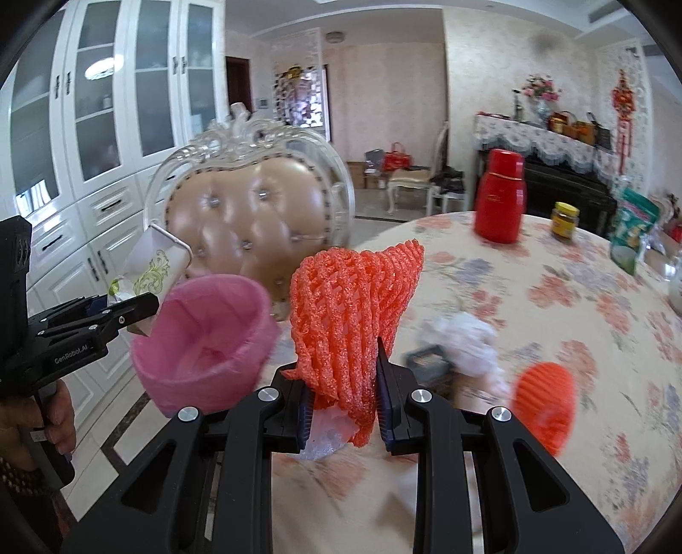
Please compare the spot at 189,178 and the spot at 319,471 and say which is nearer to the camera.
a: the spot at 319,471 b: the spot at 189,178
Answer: a
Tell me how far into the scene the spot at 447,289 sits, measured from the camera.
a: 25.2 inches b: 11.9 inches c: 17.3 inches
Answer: c
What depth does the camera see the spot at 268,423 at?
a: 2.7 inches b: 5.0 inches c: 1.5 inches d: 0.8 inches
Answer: a
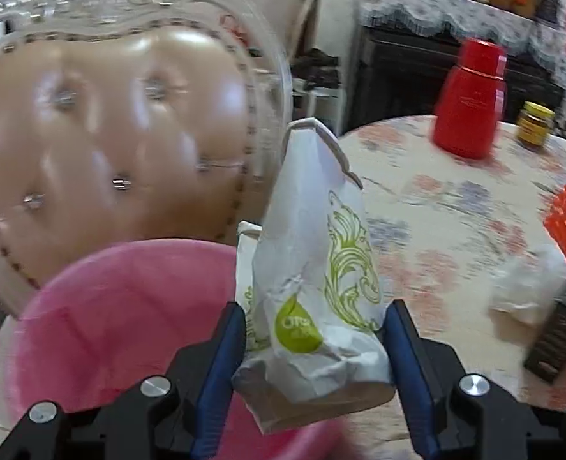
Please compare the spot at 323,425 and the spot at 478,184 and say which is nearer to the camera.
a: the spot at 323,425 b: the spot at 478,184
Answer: a
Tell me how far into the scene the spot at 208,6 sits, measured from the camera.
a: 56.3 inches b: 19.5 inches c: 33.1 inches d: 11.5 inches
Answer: b
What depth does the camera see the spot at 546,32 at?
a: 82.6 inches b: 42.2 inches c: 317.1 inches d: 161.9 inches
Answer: a
